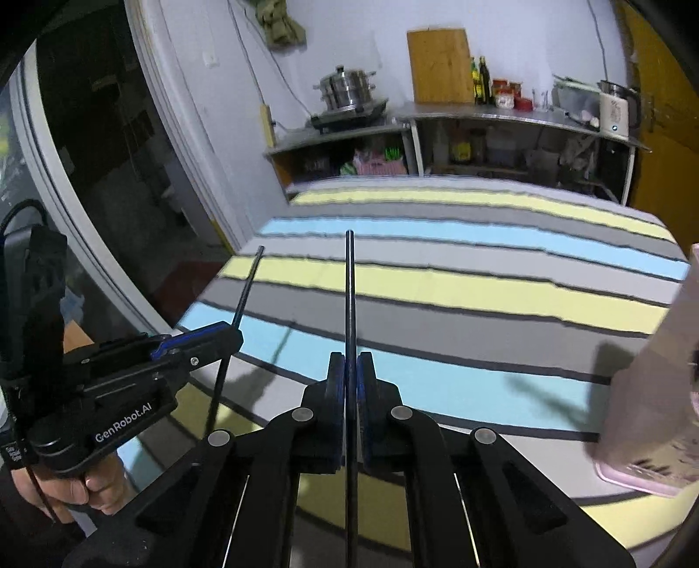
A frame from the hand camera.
- Quick one: depth of the spot at (x=342, y=487)?
[1] 0.09 m [2] 0.15 m
- 2
- Quick one: depth of the spot at (x=375, y=61)?
[1] 0.50 m [2] 0.74 m [3] 1.09 m [4] 1.61 m
- 3
- Quick one: depth of the spot at (x=354, y=189)?
[1] 0.24 m [2] 0.12 m [3] 0.49 m
- 3
